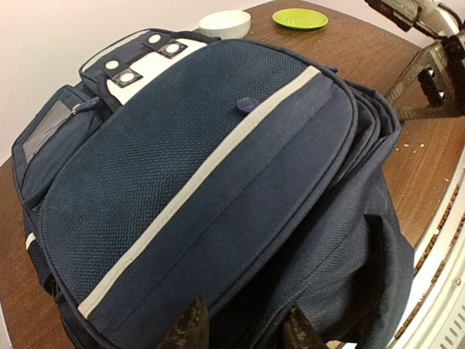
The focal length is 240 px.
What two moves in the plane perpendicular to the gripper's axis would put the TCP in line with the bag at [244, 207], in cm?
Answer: right: 0.1 / up: 2.5
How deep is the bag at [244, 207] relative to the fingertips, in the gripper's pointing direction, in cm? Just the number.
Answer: 4.2
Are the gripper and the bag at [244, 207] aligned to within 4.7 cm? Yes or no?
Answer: Yes
